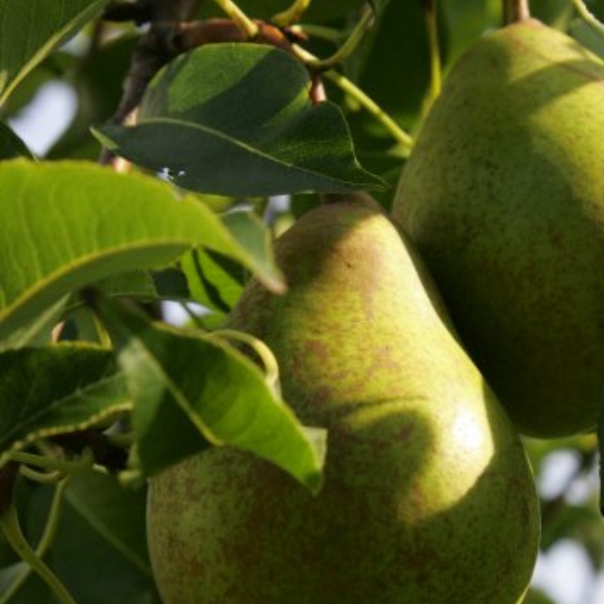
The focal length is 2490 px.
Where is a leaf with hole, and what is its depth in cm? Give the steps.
Location: (241, 128)
Opposite edges: (95, 131), (377, 182)
Size in pixels = √((377 - 95)² + (182 - 131)²) = 287 px
Physical size ≈ 5.3 cm
Depth = focal length · physical size / size in pixels = 2490 · 5.3 / 287 = 46.0 cm
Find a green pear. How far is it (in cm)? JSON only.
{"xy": [377, 501], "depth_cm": 44.0}
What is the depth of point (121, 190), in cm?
38.3
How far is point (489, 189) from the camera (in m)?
0.50
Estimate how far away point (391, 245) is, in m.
0.49
